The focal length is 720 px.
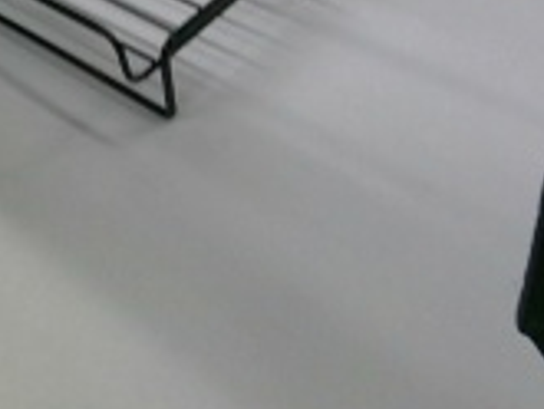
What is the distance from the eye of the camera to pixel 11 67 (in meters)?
0.325

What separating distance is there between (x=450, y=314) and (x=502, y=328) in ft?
0.052

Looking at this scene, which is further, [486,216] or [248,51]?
[248,51]

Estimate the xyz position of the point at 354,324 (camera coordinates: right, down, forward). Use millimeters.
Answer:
(26, 39, 252)

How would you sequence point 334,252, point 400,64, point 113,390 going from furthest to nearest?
point 400,64 > point 334,252 > point 113,390

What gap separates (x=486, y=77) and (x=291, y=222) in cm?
11.5

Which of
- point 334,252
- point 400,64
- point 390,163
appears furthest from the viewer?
point 400,64

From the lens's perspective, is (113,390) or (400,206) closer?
(113,390)

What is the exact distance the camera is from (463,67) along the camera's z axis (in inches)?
13.04

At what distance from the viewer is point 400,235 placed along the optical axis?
0.903 feet

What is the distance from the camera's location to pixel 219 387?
23.6 centimetres

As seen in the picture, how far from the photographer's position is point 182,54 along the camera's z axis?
332mm

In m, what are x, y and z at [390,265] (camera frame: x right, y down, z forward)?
(0.039, 0.021, 0.267)

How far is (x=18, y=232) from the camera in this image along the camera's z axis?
0.878 ft

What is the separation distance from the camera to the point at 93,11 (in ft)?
1.153

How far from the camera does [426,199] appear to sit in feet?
0.936

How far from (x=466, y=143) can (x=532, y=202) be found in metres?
0.034

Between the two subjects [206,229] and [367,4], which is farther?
[367,4]

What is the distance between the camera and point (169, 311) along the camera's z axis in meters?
0.251

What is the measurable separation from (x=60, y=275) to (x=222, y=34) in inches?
5.77

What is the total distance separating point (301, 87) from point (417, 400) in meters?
0.141

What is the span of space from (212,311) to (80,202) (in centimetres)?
7.0

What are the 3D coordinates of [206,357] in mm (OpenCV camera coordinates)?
(-22, 50, 242)
